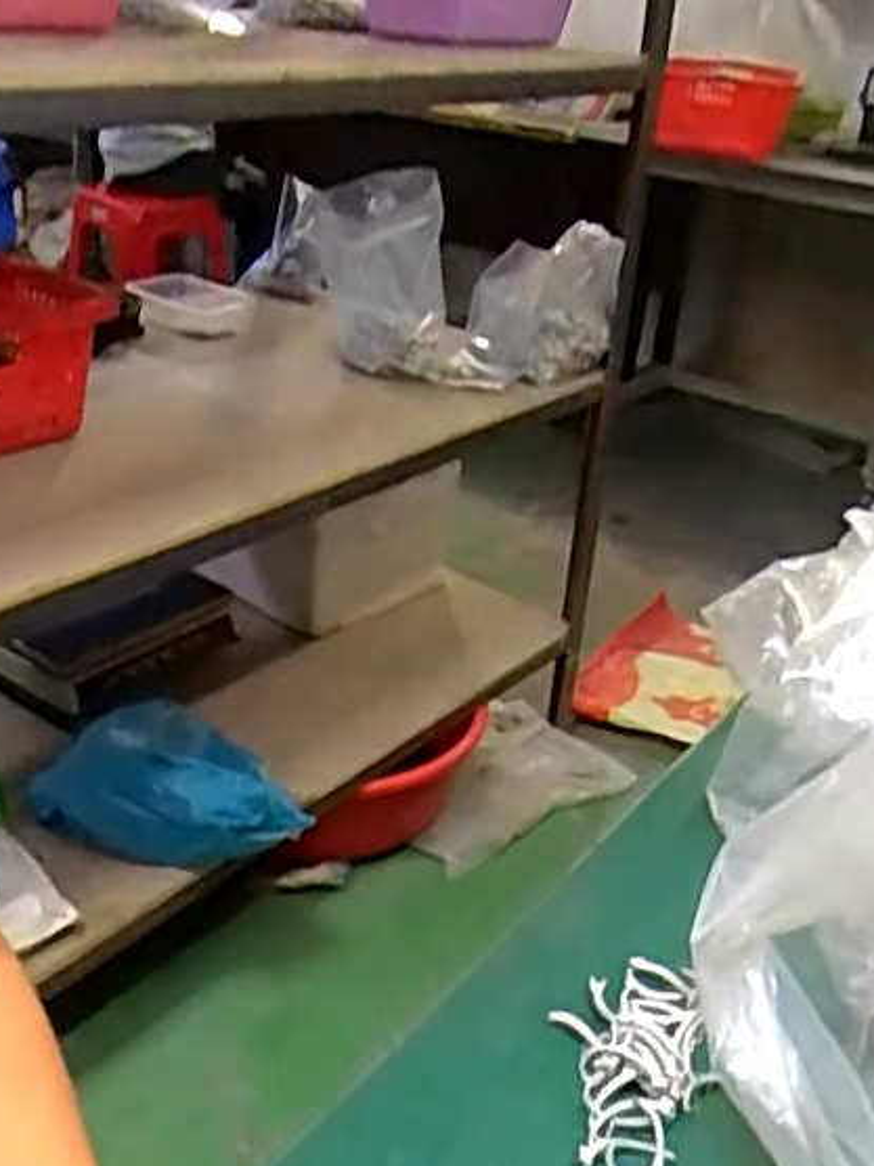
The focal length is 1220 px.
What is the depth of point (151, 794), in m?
1.229
